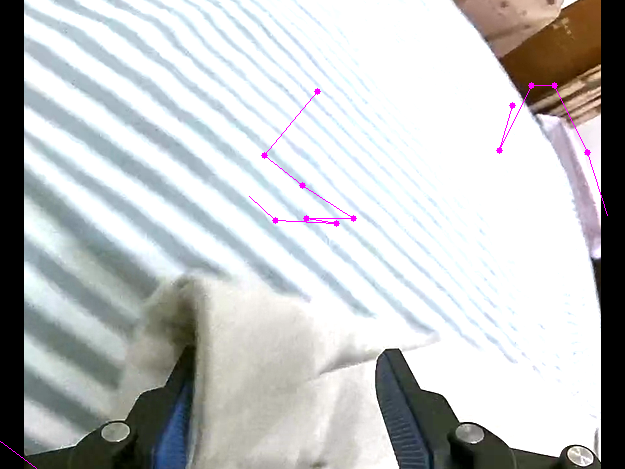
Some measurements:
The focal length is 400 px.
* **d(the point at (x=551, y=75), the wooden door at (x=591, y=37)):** 57.1 cm
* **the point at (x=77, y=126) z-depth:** 12.5 cm
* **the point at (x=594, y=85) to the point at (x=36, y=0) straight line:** 387.3 cm
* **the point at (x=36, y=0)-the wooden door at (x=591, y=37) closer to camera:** The point at (x=36, y=0)
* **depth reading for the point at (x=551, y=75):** 289.6 cm
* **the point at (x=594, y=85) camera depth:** 266.1 cm
